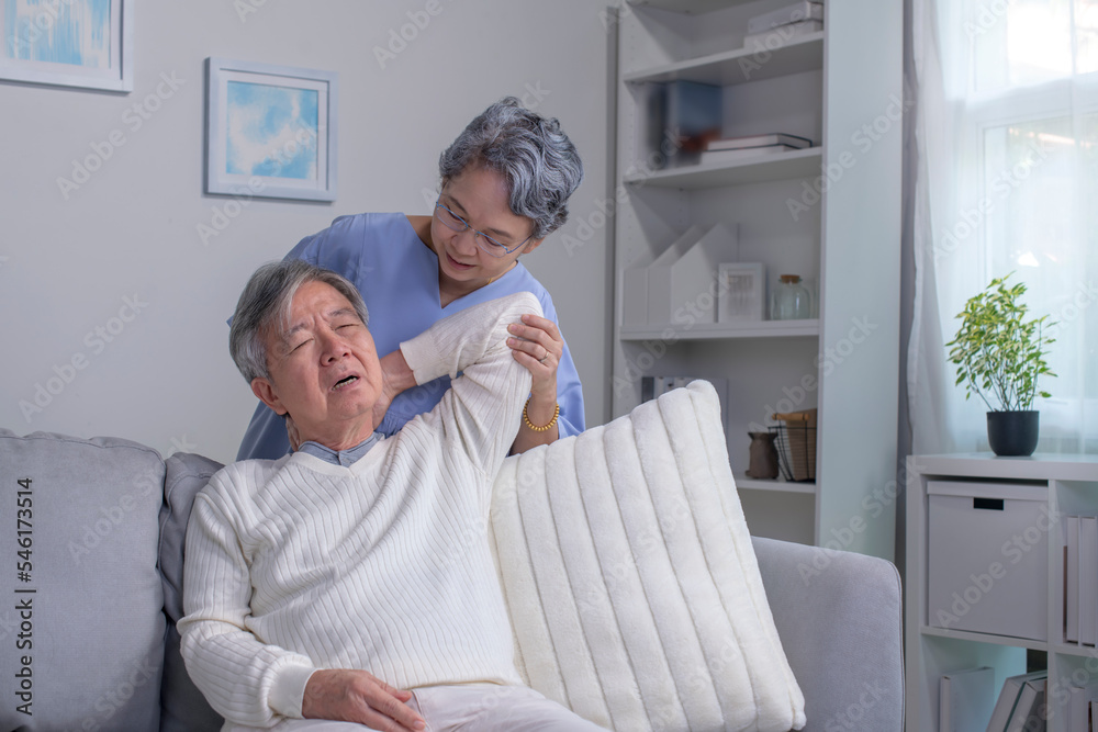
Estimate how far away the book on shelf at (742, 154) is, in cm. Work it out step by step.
Edge pixels: (700, 159), (788, 146)
Physical size ≈ 27.6 cm
Apparent size = √((788 - 700)² + (159 - 146)²) = 89 px
Focal length ≈ 1000 px
Distance from the camera = focal length · physical size / apparent size = 1000 · 27.6 / 89 = 310.1 cm
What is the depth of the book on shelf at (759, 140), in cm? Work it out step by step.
Edge pixels: (707, 144), (812, 141)
Physical size ≈ 32.1 cm
Apparent size = √((812 - 707)² + (144 - 141)²) = 105 px
Distance from the camera = focal length · physical size / apparent size = 1000 · 32.1 / 105 = 305.7 cm
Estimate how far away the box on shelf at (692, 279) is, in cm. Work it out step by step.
Edge pixels: (693, 227), (693, 323)
Physical size ≈ 31.3 cm
Apparent size = 323 - 227 = 96 px
Distance from the camera = focal length · physical size / apparent size = 1000 · 31.3 / 96 = 326.0 cm
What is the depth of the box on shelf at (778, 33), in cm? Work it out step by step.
Edge pixels: (743, 46), (822, 24)
Physical size ≈ 24.4 cm
Apparent size = √((822 - 743)² + (46 - 24)²) = 82 px
Distance from the camera = focal length · physical size / apparent size = 1000 · 24.4 / 82 = 297.6 cm
